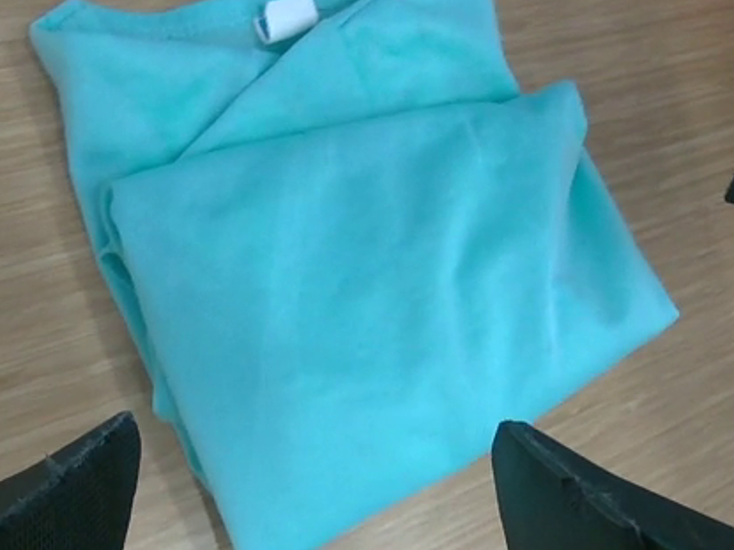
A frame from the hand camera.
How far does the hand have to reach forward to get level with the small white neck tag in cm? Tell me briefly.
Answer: 21.3 cm in the pointing direction.
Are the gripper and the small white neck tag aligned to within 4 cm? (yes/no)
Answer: yes
